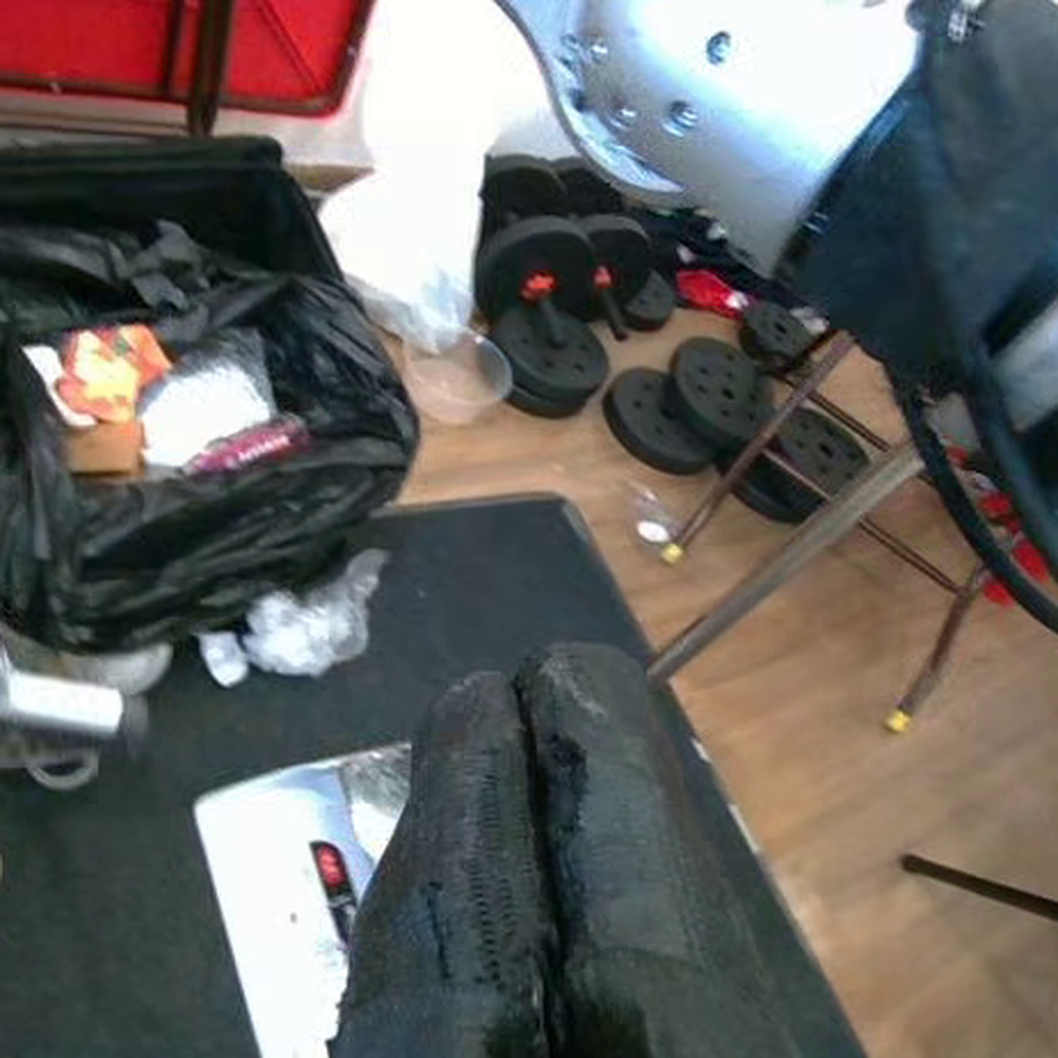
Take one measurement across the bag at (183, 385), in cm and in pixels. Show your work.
True size: about 51.2 cm
Edges: (145, 145), (222, 625)
Size in pixels = sqrt((222 - 145)^2 + (625 - 145)^2) = 486 px
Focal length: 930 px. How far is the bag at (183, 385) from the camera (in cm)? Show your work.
Distance from the camera = focal length * true size / size in pixels = 930 * 51.2 / 486 = 98.0 cm
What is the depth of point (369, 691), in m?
1.046
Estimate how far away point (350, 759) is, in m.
0.930
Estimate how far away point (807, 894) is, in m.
1.179
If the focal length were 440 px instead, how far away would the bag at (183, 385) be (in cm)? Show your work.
Distance from the camera = focal length * true size / size in pixels = 440 * 51.2 / 486 = 46.4 cm
